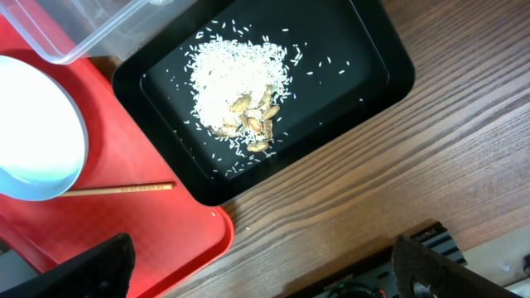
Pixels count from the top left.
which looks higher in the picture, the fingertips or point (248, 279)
The fingertips.
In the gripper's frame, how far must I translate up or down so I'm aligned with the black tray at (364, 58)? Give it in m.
Up 0.040 m.
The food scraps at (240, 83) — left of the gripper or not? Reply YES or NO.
YES.
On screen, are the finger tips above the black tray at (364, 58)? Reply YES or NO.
NO.
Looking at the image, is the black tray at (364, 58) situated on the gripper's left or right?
Right.
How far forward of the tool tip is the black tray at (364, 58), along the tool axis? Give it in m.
0.233 m.
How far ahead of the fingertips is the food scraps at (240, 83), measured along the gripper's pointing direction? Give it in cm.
23.6 cm.
